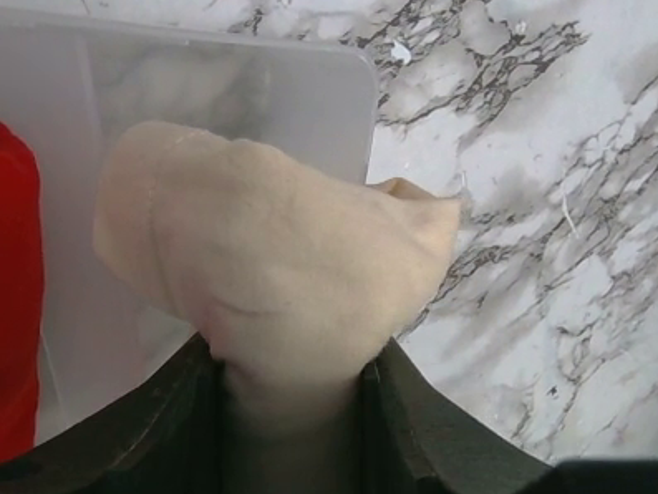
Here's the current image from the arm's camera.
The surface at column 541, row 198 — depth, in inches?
10.9 inches
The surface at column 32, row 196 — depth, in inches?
5.9 inches
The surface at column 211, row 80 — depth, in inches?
7.5 inches
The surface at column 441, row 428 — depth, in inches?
3.4 inches
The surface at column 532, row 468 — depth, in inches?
2.9 inches
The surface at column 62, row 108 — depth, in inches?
6.7 inches
